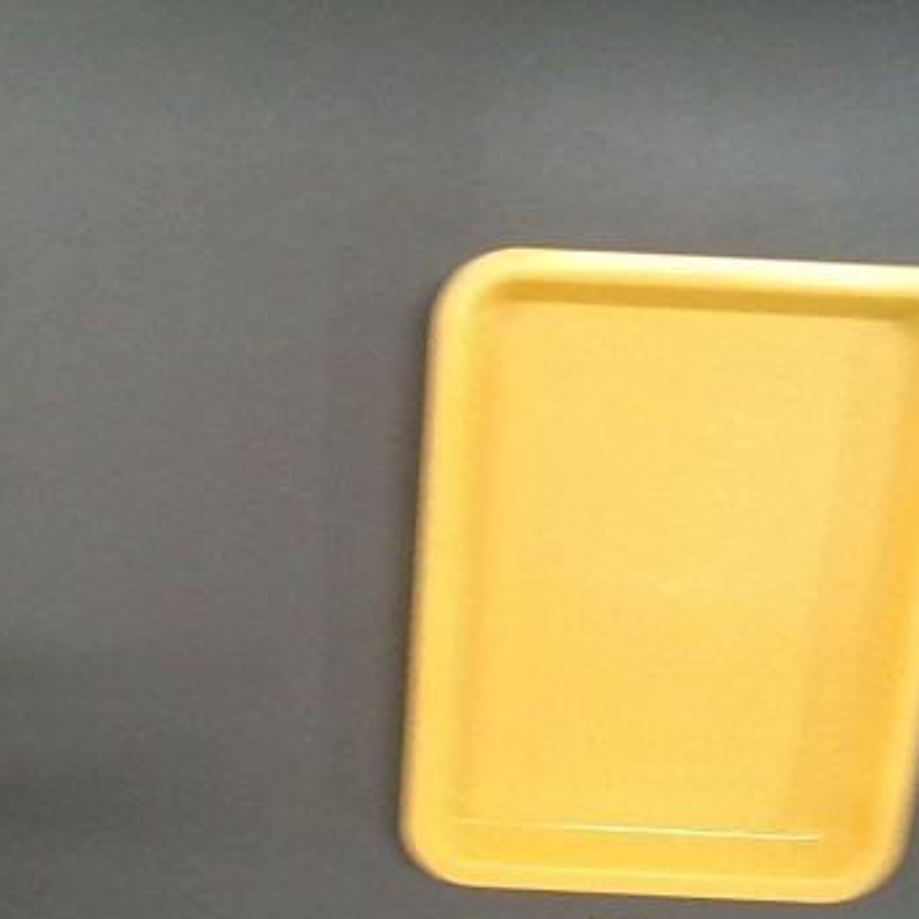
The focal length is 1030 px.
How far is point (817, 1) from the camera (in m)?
0.476
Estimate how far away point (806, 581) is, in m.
0.538
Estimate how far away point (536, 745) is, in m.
0.567
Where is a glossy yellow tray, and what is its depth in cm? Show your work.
Location: (692, 493)
Edges: (678, 894), (716, 260)
Size in the image = √((716 - 678)² + (894 - 260)²) = 635 px
Physical size ≈ 33.2 cm
Distance from the camera = focal length · physical size / size in the image = 1030 · 33.2 / 635 = 53.9 cm
